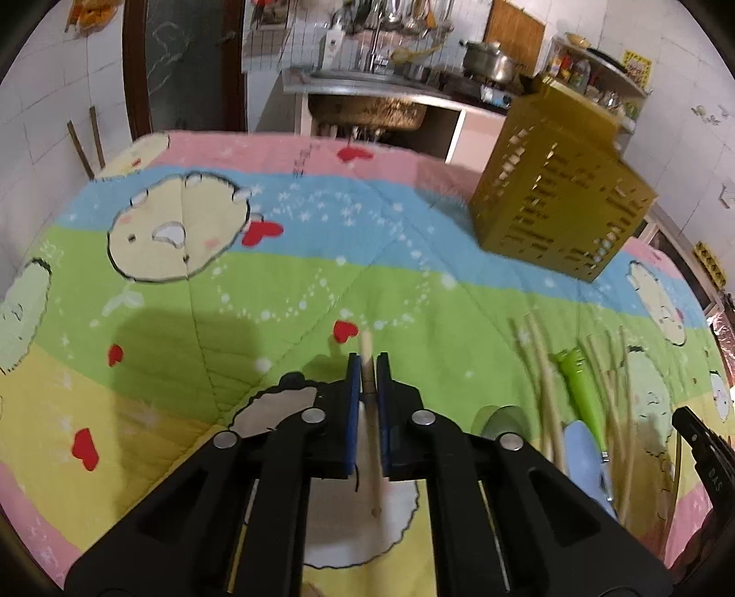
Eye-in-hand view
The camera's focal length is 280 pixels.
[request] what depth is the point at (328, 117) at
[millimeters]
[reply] Somewhere near 850 millimeters.
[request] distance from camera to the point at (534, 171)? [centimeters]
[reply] 17.0 centimeters.
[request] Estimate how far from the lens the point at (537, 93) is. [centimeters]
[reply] I'd say 17.2 centimeters.
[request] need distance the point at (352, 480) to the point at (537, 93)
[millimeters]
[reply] I'd say 314 millimeters.
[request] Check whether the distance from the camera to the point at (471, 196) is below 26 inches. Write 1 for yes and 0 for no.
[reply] 1
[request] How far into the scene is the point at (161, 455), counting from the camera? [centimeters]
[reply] The point at (161, 455) sits about 9.4 centimeters away.
